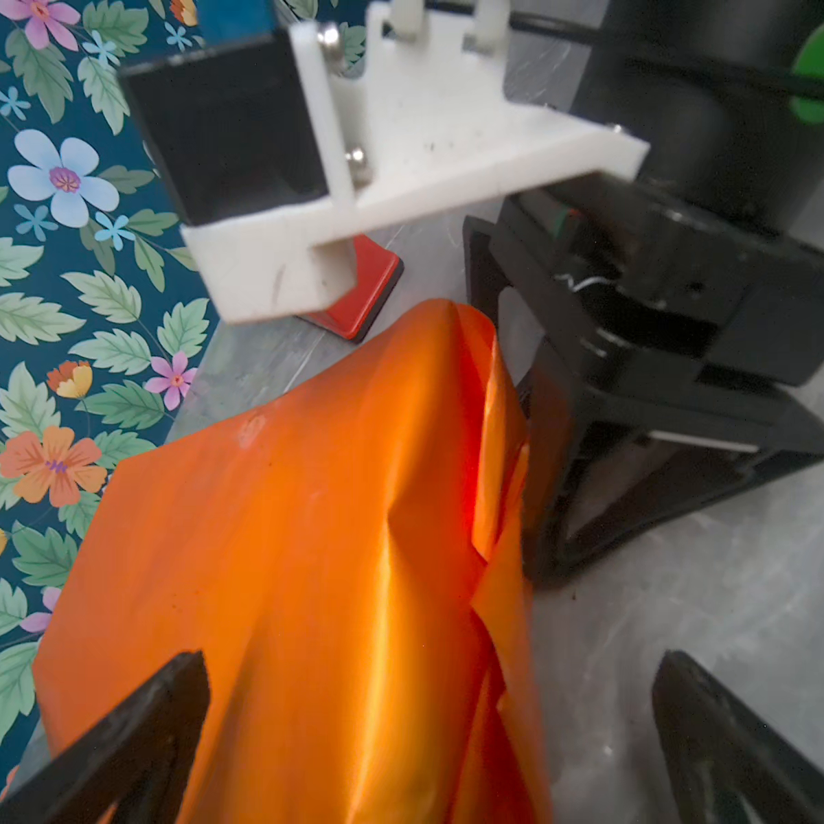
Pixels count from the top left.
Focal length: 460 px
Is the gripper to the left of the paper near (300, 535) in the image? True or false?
False.

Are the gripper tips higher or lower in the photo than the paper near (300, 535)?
Lower.

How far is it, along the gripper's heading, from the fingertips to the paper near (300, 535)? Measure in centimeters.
3.7 centimeters.

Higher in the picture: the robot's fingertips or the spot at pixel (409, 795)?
The robot's fingertips.

